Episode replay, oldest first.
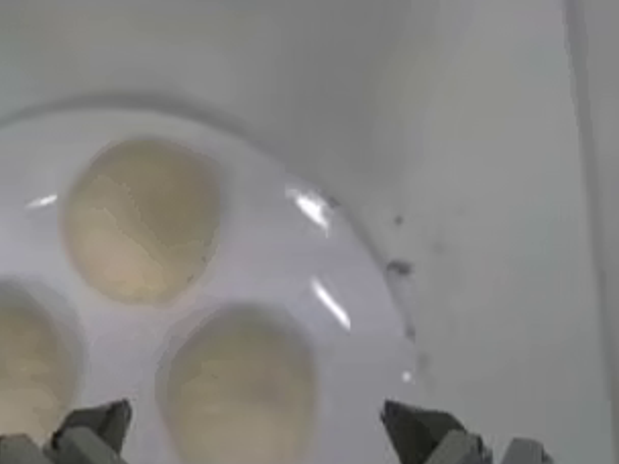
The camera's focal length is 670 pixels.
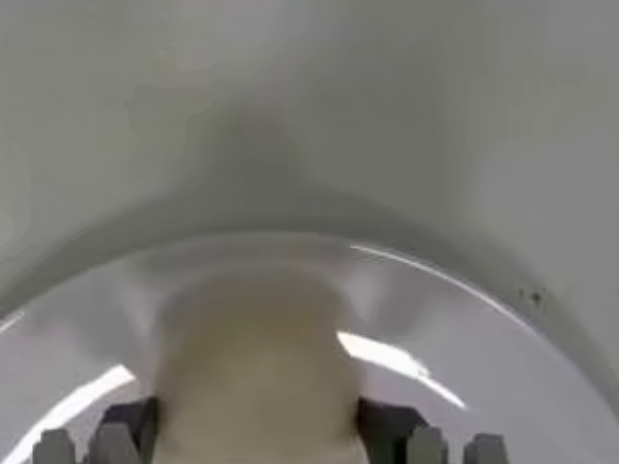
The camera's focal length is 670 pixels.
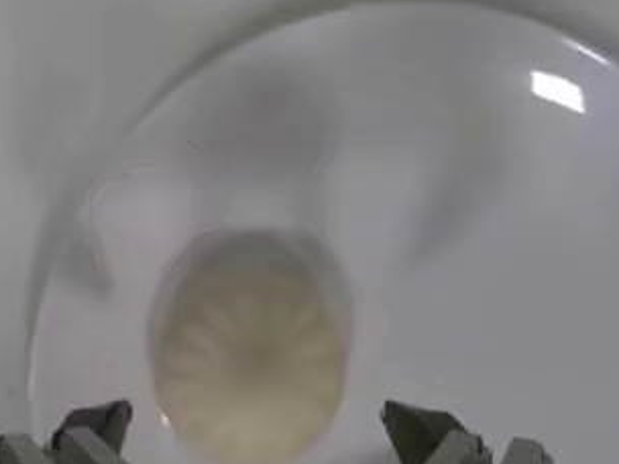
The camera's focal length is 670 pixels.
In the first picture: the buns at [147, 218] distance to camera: 12.9 inches
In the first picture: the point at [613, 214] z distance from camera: 16.9 inches
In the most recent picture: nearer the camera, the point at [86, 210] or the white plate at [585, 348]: The point at [86, 210]
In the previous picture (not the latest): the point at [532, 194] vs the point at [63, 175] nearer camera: The point at [63, 175]
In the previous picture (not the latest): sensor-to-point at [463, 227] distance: 10.9 inches
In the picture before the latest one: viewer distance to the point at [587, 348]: 11.2 inches
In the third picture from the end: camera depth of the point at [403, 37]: 15.8 inches
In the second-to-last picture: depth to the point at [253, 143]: 10.2 inches
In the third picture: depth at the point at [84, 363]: 10.0 inches
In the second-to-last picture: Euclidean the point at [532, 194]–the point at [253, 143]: 4.6 inches
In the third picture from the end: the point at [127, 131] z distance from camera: 12.7 inches
